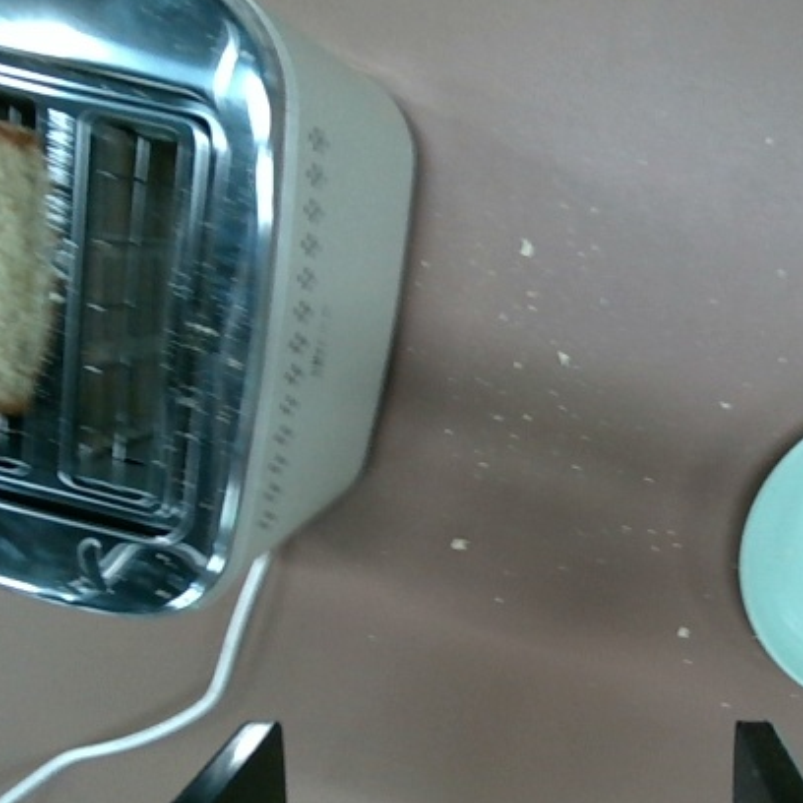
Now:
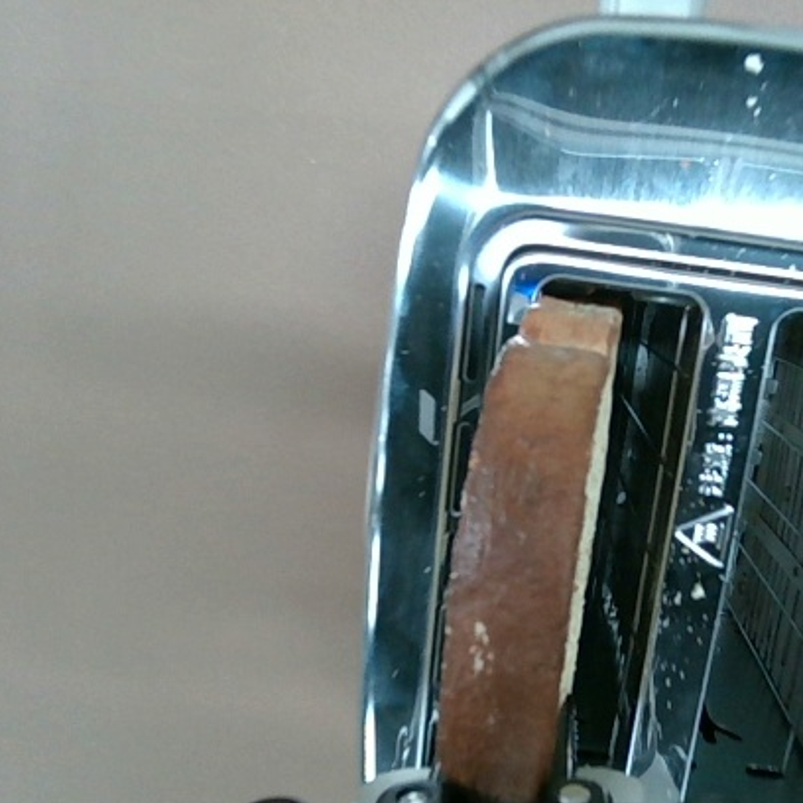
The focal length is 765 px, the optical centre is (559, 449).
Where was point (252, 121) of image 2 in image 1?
hidden
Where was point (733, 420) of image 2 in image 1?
[65, 182]
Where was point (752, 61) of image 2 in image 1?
out of view
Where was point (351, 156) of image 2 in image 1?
hidden
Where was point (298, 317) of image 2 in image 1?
hidden
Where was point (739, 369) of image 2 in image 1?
[61, 146]
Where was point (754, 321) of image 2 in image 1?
[65, 115]
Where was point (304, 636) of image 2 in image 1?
hidden
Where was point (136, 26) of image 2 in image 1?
out of view
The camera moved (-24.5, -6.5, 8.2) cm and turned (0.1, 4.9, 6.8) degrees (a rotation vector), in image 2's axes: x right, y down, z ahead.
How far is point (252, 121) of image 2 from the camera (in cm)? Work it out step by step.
In image 1: hidden, so can't triangulate
Depth by eye ≈ 32.2 cm
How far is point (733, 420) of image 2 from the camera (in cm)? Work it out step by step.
In image 1: (65, 182)
Lens distortion: small
Without the rotation = (65, 182) rotated by (-0.1, -4.9, -6.8) degrees = (-64, 235)
Shift in x = -64 − 733 = -797 px
Pixels from centre = -64 − 559 = -623 px
Depth = (focal length × move right − pixels from centre × move ahead) / shift = (765 × (-24.5) − (-623) × 8.2) / (-797) = (-18742.5 − (-5108.6)) / (-797) = -13633.9 / (-797) = 17.1 cm
